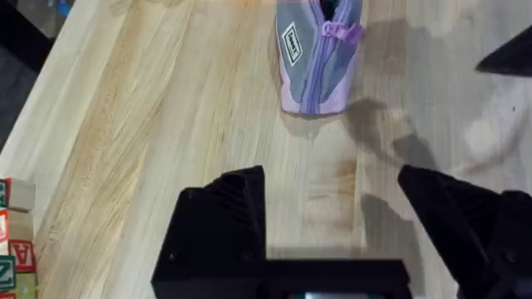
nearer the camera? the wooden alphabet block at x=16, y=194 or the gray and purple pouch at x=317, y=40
gray and purple pouch
